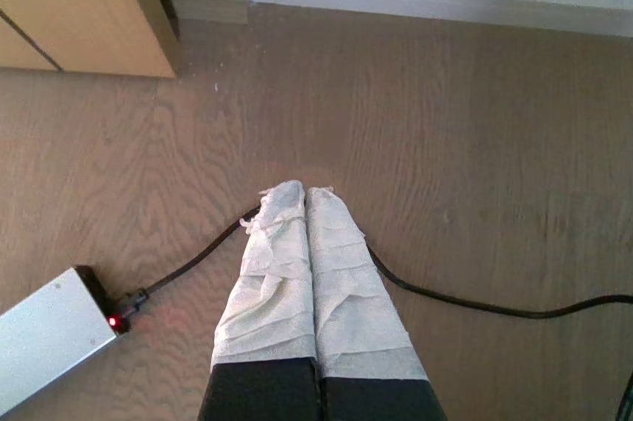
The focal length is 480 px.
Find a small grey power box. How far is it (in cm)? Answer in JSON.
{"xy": [52, 330], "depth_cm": 56.2}
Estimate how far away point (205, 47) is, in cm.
65.2
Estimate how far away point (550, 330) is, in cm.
59.8
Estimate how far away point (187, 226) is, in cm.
62.4
